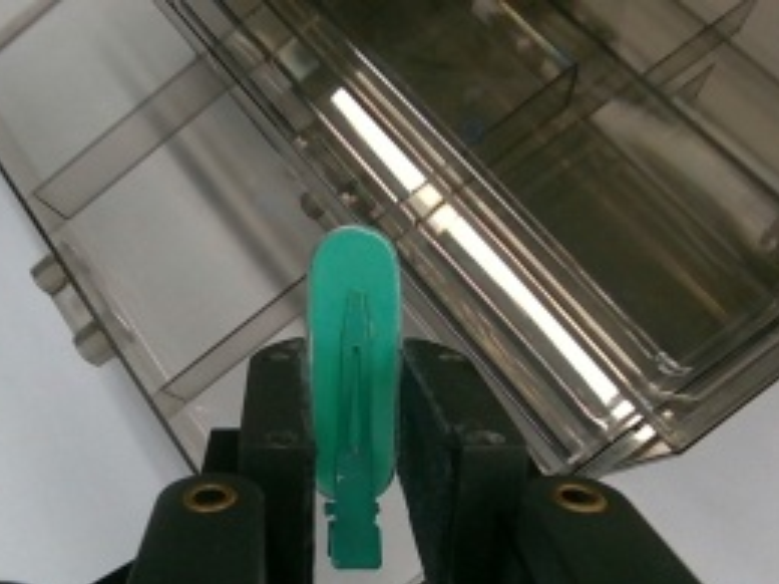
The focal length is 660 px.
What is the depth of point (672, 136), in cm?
24.0
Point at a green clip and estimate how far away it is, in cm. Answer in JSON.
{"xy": [353, 278], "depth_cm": 9.7}
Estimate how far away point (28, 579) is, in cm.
24.2
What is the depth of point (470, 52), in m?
0.265
